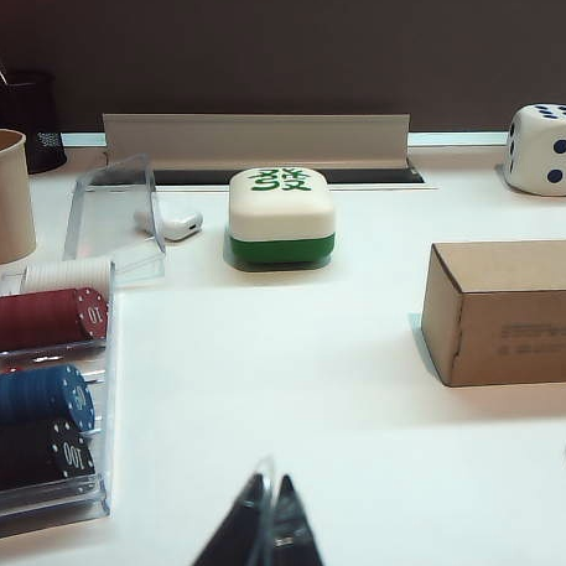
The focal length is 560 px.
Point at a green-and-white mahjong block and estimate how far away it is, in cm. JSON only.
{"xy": [281, 213], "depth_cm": 43.4}
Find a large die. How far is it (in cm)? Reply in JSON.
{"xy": [552, 148], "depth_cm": 59.0}
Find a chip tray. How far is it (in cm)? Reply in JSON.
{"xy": [63, 499], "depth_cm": 25.0}
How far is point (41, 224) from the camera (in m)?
0.53
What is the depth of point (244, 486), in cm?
27.6
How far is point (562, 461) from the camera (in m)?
0.30
